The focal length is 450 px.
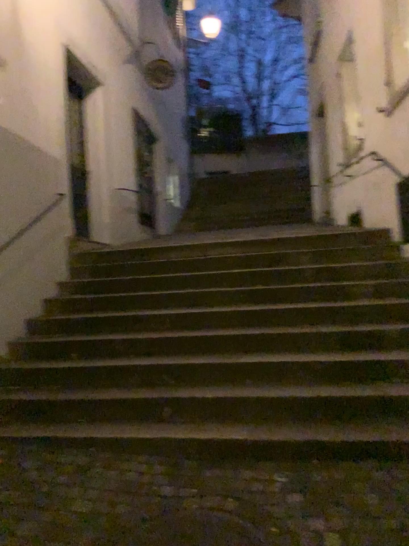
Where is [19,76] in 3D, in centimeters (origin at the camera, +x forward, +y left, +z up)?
(418, 172, 177)

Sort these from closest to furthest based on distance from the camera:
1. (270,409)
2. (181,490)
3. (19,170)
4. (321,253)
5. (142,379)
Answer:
1. (181,490)
2. (270,409)
3. (142,379)
4. (19,170)
5. (321,253)

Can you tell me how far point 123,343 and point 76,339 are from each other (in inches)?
17.8

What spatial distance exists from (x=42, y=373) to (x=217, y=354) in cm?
143

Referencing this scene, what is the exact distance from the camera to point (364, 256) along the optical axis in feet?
14.4

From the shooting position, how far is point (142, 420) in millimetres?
3018

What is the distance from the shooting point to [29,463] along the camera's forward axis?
2584 millimetres

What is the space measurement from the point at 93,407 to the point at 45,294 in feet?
5.32

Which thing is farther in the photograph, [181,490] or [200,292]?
[200,292]

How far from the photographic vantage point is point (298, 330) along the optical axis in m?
3.63

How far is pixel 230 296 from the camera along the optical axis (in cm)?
430

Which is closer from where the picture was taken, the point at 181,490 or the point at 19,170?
the point at 181,490

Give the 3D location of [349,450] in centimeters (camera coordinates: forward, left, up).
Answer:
(255, -83, -104)

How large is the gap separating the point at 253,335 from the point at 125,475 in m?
1.57

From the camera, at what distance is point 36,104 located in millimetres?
4488

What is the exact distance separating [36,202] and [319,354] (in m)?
3.01

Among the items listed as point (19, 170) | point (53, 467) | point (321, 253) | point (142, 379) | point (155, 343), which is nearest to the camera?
point (53, 467)

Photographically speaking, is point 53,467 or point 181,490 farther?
point 53,467

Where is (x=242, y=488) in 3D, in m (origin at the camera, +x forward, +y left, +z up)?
(2.32, -0.20, -1.14)

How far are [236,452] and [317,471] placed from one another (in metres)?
0.48

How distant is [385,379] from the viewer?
2984mm

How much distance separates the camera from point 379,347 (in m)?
3.32

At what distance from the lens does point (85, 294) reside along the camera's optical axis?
15.1 ft
